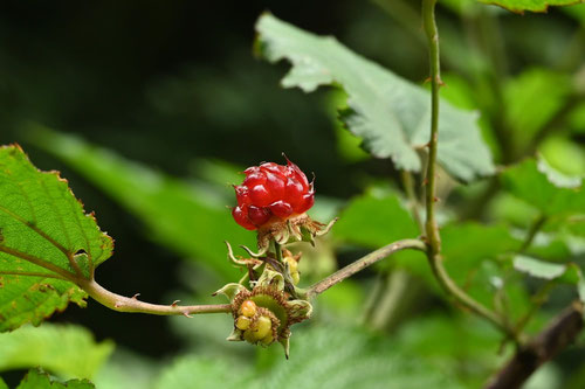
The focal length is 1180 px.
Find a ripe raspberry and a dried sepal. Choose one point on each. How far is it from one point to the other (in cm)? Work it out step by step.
Ripe raspberry: at (272, 194), depth ≈ 19.2 cm
Dried sepal: at (291, 231), depth ≈ 18.8 cm
Gap in the image plane ≈ 0.7 cm
Depth gap = 19.2 - 18.8 = 0.4 cm
Straight-line distance = sqrt(gap in the image plane^2 + depth gap^2) = sqrt(0.7^2 + 0.4^2) = 0.8 cm
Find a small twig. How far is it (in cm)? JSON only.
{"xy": [145, 306], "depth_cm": 17.8}
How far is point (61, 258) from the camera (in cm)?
19.1
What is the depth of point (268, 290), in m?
0.180
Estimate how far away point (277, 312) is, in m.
0.180
